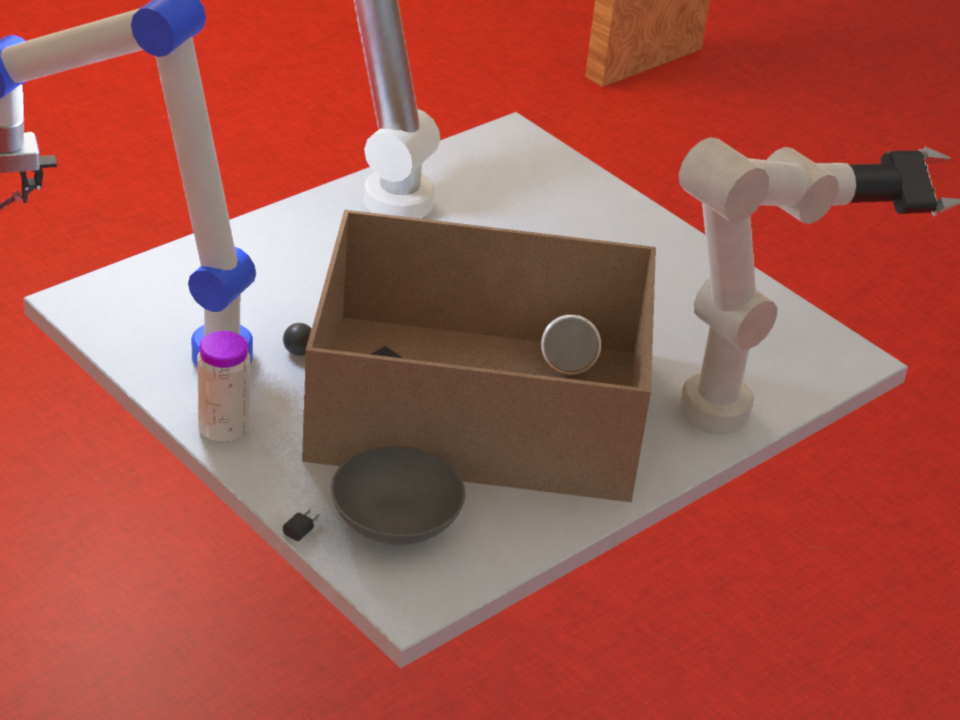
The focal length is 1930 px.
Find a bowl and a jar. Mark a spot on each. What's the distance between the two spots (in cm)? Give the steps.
Bowl: at (397, 494), depth ≈ 228.2 cm
Jar: at (571, 344), depth ≈ 235.7 cm
Offset across the image ≈ 27.5 cm
Depth offset = 235.7 - 228.2 = 7.5 cm
Straight-line distance = √(offset across the image² + depth offset²) = √(27.5² + 7.5²) = 28.5 cm
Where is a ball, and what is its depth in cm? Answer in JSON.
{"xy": [296, 338], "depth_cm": 245.6}
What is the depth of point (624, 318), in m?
2.51
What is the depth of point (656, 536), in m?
3.39
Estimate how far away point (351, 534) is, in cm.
222.8
